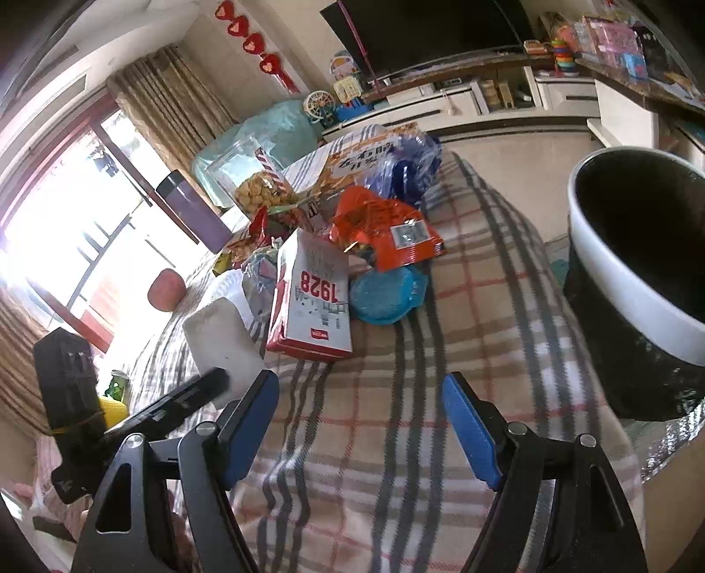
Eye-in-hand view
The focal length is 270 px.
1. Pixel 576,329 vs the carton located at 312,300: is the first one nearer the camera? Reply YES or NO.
YES
